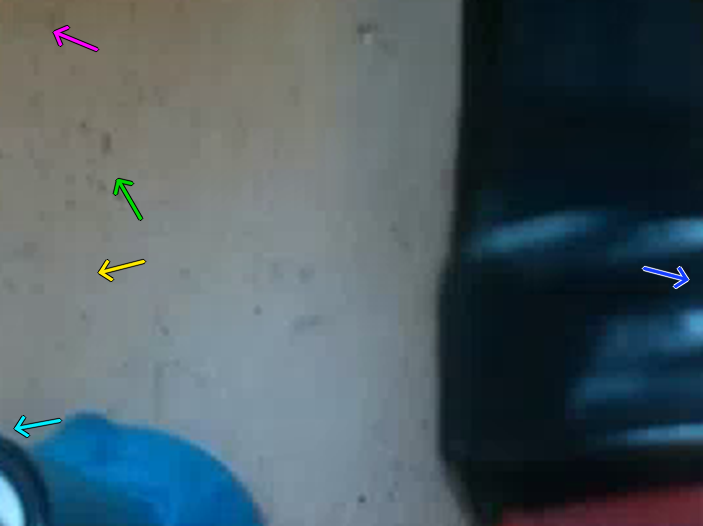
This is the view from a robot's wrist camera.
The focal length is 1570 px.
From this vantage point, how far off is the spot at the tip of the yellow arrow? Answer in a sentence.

The distance from the camera to the spot at the tip of the yellow arrow is 10.7 in.

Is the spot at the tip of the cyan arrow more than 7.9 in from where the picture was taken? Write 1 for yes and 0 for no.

1

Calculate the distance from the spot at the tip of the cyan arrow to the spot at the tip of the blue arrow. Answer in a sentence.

From the spot at the tip of the cyan arrow to the spot at the tip of the blue arrow it is 7.1 in.

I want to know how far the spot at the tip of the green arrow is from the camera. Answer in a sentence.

From where the picture was taken, the spot at the tip of the green arrow is about 10.9 in away.

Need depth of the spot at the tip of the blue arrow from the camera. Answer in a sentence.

Seen from the camera, the spot at the tip of the blue arrow lies at a depth of 4.0 in.

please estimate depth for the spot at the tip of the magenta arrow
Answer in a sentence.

The distance between the lens and the spot at the tip of the magenta arrow is 11.3 in.

